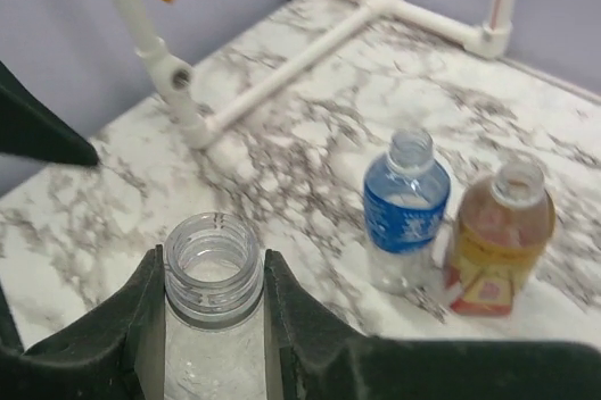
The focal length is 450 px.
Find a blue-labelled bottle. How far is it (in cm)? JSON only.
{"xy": [404, 181], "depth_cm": 31.5}
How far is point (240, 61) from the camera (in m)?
0.73
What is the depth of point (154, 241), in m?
0.57
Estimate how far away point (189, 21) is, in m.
0.75
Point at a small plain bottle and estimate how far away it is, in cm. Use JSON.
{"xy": [215, 397], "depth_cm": 14.8}
